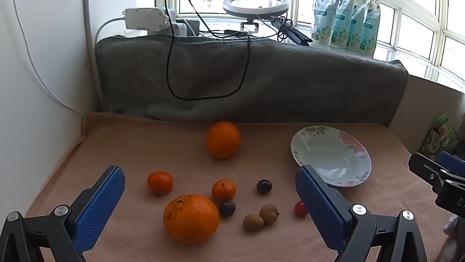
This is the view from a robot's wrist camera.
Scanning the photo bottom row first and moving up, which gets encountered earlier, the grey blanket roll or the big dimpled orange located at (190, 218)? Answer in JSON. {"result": "the big dimpled orange"}
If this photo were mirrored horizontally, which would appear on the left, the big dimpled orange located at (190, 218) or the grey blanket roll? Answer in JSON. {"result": "the grey blanket roll"}
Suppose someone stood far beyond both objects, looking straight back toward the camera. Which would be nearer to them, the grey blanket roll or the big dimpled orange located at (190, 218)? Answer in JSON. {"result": "the grey blanket roll"}
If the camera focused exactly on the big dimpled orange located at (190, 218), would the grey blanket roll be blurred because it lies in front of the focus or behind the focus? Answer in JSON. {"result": "behind the focus"}
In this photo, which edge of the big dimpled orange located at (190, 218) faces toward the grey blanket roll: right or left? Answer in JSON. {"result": "right"}
